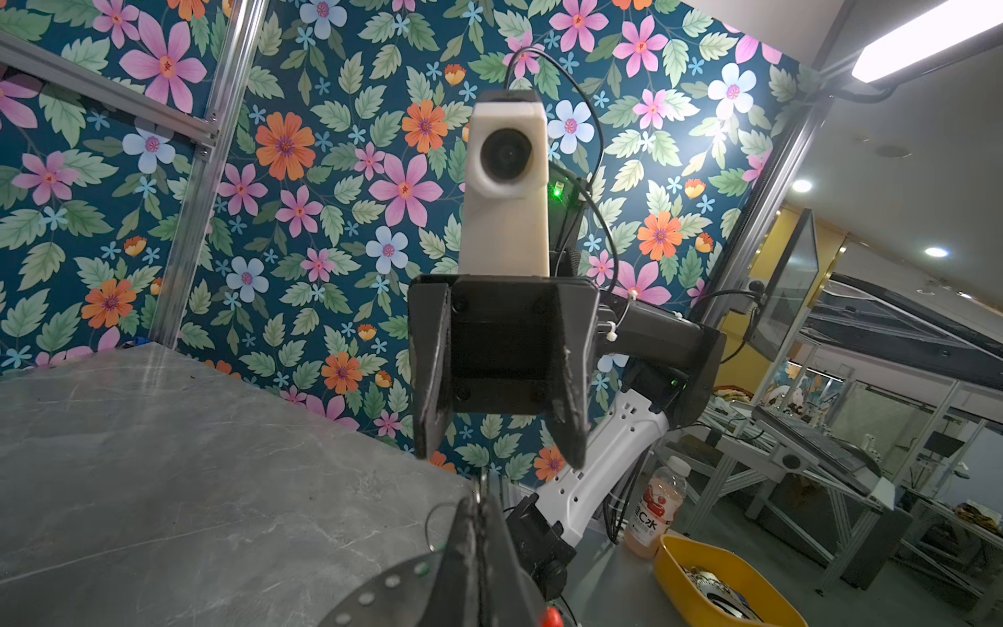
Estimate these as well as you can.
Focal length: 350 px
What would the coordinates of the drink bottle be in the camera's reference frame (x right, y down, z forward), in centimetres? -> (34.3, 36.2, 69.1)
